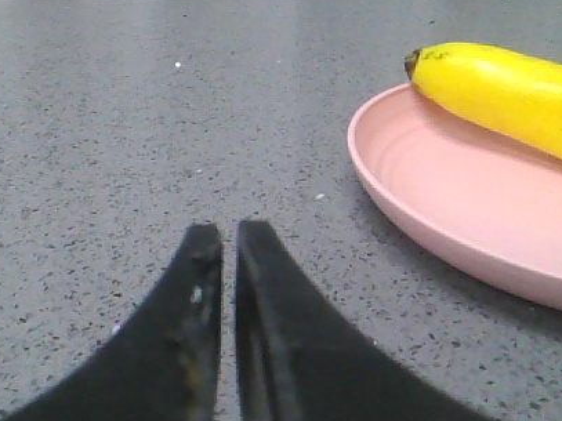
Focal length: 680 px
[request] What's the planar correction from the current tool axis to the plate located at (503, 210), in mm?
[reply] right: 124, then down: 75
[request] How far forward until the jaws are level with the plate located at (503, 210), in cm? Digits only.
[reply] 16.7
